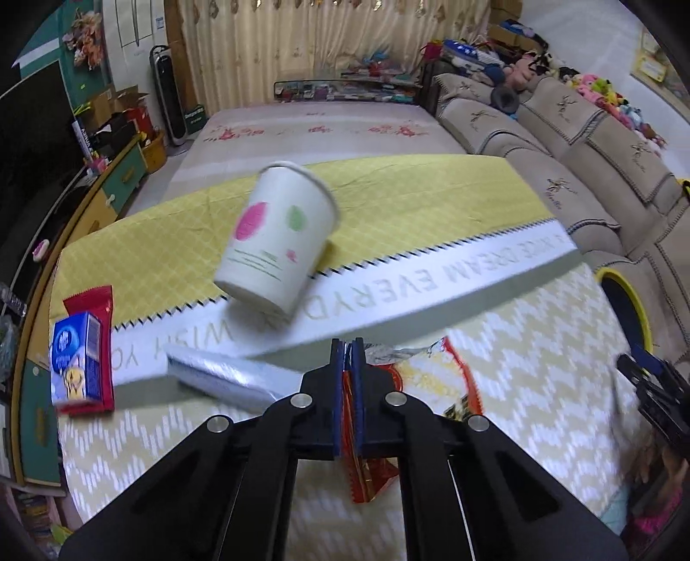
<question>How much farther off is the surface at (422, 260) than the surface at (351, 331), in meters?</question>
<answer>0.038 metres.</answer>
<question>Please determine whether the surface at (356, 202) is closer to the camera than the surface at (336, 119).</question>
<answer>Yes.</answer>
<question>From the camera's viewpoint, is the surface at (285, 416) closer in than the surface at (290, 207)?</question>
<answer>Yes.</answer>
